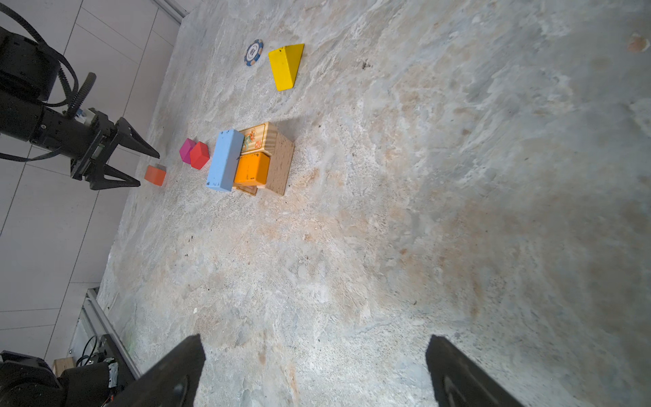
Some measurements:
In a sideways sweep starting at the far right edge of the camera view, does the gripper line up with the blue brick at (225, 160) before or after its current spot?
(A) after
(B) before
(A) after
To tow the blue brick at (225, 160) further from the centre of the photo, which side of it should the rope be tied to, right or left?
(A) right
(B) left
(B) left
